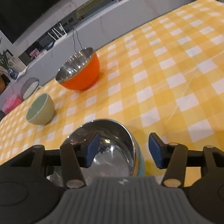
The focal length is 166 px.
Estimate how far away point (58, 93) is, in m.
0.485
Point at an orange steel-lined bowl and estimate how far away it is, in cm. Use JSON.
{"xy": [80, 71], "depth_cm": 34.9}
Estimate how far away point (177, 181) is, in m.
0.055
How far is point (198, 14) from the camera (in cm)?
38.3
